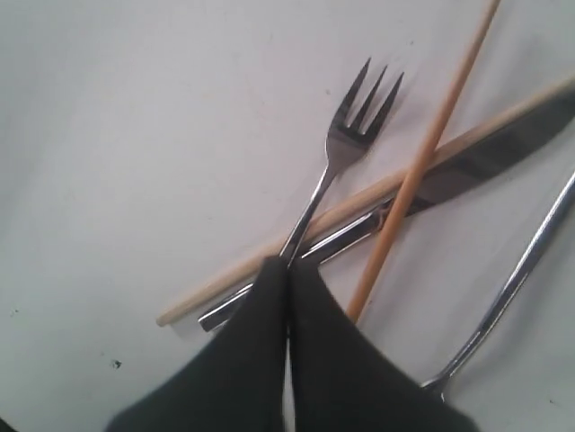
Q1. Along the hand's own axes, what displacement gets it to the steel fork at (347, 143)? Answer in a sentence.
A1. The TCP reaches the steel fork at (347, 143) after a tool-frame translation of 3.3 centimetres to the right, 2.1 centimetres up and 12.1 centimetres forward.

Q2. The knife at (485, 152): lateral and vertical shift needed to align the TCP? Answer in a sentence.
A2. You point straight at the knife at (485, 152) after moving 9.9 centimetres to the right and 1.9 centimetres up.

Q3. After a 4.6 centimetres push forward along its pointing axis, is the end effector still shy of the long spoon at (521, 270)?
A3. yes

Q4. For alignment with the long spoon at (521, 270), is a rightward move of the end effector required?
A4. yes

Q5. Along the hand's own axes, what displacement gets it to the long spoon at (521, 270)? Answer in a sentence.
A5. It's 11.7 centimetres to the right, 3.5 centimetres down and 9.0 centimetres forward.

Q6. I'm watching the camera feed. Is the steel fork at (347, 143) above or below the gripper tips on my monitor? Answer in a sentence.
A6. In the photo, the steel fork at (347, 143) is above the gripper tips.

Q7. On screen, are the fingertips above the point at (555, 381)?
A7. Yes.

